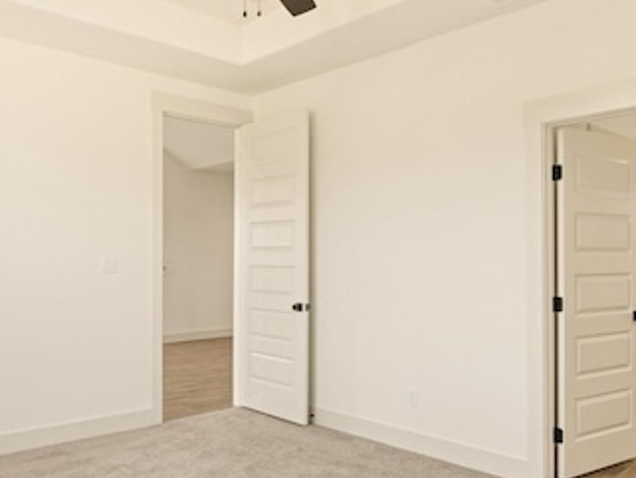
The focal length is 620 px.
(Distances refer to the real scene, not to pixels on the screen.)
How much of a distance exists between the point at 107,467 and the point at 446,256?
2526 millimetres

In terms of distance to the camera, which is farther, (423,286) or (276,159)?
(276,159)

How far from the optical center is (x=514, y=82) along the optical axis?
384cm

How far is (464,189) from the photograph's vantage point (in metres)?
4.06

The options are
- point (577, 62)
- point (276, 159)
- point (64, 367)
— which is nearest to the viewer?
point (577, 62)

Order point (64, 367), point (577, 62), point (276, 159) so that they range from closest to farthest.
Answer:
1. point (577, 62)
2. point (64, 367)
3. point (276, 159)

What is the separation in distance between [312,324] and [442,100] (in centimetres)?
199

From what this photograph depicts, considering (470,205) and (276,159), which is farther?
(276,159)

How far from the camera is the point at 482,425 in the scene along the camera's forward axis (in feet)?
12.8

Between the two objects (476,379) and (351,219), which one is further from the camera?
(351,219)

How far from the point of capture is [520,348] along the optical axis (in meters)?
3.76

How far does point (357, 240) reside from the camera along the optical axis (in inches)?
185

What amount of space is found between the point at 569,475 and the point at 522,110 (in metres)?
2.14

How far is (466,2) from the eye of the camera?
3.69 m

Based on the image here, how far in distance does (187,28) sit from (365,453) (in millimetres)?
3176

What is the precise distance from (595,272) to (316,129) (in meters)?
2.30

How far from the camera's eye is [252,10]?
444cm

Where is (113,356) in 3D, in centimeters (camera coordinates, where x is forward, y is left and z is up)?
(452, 154, -88)

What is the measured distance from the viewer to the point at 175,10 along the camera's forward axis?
430 cm

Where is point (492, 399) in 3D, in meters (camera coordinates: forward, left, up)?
(3.86, -1.05, -0.98)

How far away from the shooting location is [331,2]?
408 cm

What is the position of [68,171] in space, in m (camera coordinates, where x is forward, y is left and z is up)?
(4.32, 1.80, 0.48)

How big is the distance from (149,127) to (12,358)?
1.99m
